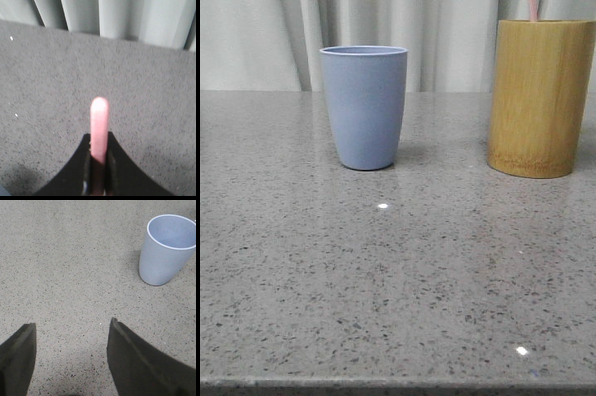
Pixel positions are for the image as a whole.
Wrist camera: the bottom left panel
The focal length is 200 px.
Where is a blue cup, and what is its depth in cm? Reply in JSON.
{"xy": [168, 250], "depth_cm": 28.2}
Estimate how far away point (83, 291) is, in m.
0.37
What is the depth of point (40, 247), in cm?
44.3
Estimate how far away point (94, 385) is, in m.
0.28
